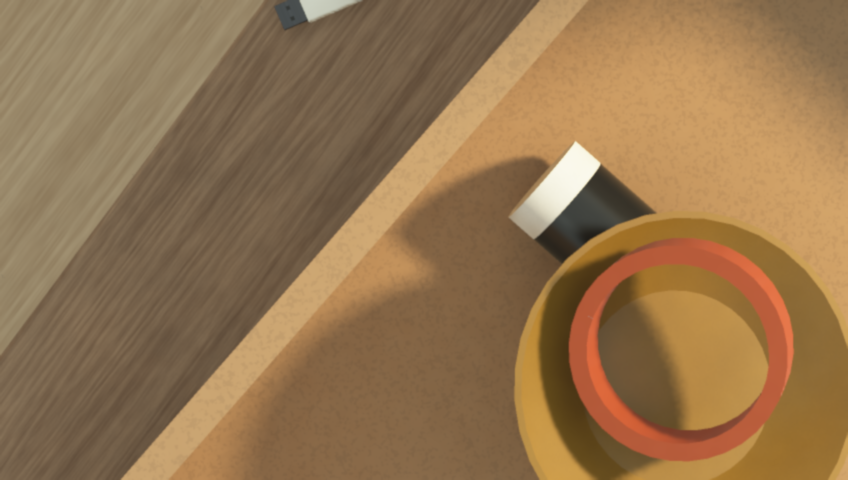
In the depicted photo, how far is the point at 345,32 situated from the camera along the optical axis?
899 millimetres

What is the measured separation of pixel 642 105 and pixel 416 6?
0.375ft

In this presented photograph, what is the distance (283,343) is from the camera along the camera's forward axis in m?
0.734

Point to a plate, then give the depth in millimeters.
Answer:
(685, 360), 848 millimeters

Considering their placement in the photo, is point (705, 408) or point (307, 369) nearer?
point (705, 408)

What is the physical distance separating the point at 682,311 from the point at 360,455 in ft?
0.550

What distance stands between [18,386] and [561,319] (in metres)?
0.262

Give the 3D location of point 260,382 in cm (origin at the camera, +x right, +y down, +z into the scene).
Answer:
(-7.6, 6.6, 90.3)

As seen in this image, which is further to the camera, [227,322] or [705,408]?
[227,322]

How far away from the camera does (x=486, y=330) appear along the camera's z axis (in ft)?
2.957

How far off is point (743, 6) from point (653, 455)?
221mm

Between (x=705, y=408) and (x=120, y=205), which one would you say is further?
(x=120, y=205)

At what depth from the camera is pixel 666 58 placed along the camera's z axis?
0.896m

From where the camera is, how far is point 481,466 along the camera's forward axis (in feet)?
2.965

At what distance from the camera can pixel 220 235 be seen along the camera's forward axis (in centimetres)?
90.3

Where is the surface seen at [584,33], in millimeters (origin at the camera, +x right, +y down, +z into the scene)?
(74, -96, 896)

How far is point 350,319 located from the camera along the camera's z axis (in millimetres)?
901

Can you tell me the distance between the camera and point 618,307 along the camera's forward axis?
845 millimetres
